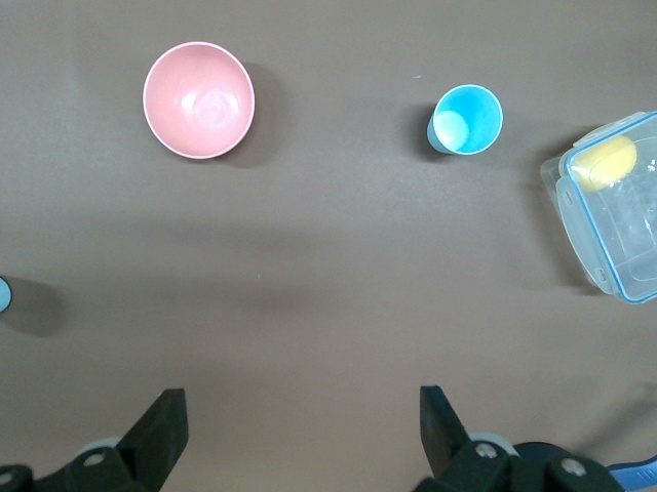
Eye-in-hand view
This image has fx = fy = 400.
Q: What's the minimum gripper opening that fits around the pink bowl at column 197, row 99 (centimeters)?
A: about 13.1 centimeters
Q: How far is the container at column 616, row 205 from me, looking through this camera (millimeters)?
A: about 469 millimeters
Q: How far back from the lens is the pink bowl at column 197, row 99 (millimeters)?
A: about 507 millimeters
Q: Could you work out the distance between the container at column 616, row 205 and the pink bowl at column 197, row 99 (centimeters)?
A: about 53.1 centimeters
